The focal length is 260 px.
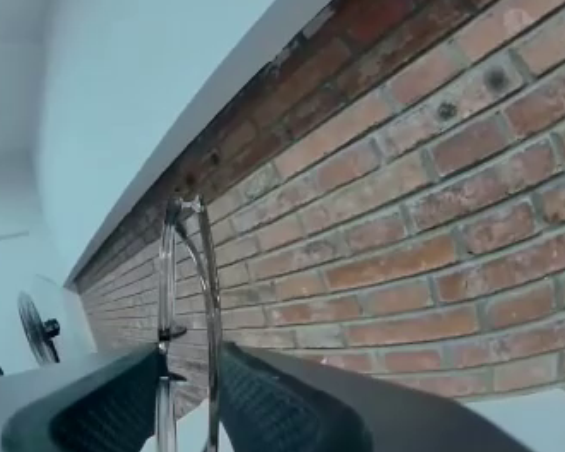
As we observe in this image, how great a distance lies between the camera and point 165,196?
0.758 metres

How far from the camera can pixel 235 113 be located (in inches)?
21.38

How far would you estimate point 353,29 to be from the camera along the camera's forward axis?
377mm

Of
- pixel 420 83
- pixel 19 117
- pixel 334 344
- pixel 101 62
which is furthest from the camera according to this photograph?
pixel 19 117

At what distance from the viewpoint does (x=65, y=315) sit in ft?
6.050

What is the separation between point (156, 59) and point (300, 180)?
40.1 cm

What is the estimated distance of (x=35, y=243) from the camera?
178.6cm

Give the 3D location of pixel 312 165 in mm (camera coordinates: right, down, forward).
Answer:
(57, -109, 479)

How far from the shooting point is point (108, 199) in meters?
0.724

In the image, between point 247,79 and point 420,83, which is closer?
point 420,83

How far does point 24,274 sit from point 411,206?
2929mm

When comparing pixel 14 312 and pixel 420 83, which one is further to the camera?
pixel 14 312

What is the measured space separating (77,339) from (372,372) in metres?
2.654

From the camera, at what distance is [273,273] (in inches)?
22.73

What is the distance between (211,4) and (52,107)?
144.3 cm

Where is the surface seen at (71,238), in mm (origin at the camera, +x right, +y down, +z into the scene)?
(-1241, 92, 1194)

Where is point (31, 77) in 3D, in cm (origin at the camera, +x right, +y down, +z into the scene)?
(-188.9, -122.8, 121.5)

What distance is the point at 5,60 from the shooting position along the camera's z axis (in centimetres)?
94.5

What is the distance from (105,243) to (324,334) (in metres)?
1.248

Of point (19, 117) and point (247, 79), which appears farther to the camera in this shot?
point (19, 117)

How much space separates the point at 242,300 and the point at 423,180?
1.567 feet

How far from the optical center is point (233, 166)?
1.905 ft

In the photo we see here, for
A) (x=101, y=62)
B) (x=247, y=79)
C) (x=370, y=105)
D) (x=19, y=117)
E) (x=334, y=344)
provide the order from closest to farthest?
(x=370, y=105)
(x=247, y=79)
(x=334, y=344)
(x=101, y=62)
(x=19, y=117)
